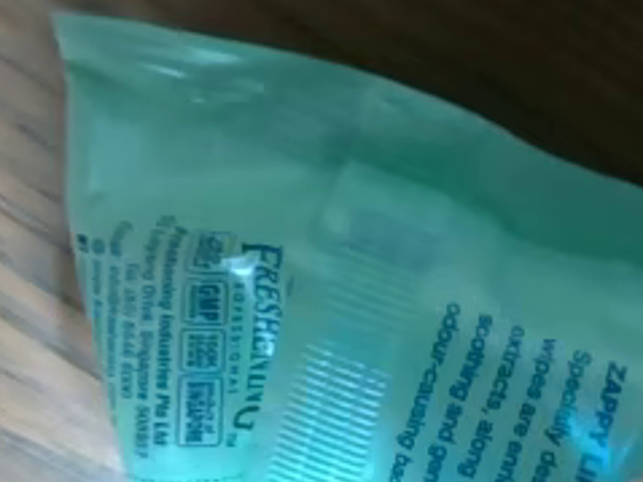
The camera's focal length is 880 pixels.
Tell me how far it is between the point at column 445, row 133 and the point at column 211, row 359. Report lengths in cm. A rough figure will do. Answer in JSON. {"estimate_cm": 3}
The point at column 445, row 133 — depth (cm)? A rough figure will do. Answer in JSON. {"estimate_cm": 9}
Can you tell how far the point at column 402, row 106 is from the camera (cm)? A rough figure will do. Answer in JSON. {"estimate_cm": 9}
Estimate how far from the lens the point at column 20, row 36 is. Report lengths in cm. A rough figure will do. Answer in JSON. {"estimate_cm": 11}
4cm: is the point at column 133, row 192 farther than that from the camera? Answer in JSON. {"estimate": true}
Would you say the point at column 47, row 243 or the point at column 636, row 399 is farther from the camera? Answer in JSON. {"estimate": "point at column 47, row 243"}
